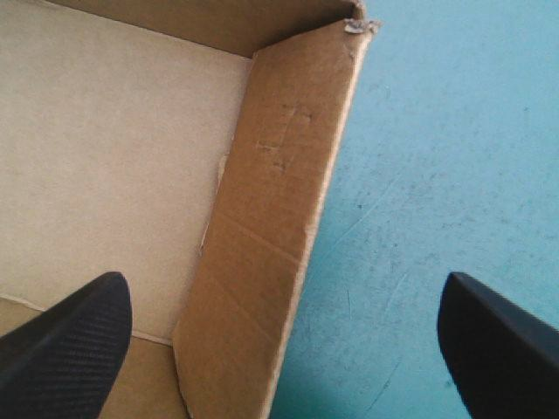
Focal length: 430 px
For alignment with the box at (123, 113), the direction of travel is left.
In the pointing direction, the distance still to close between the jaws and the box at (123, 113) is 15.8 cm.
The end-effector-frame vertical offset from the gripper line to the box at (123, 113) comes out to 2.3 cm up.
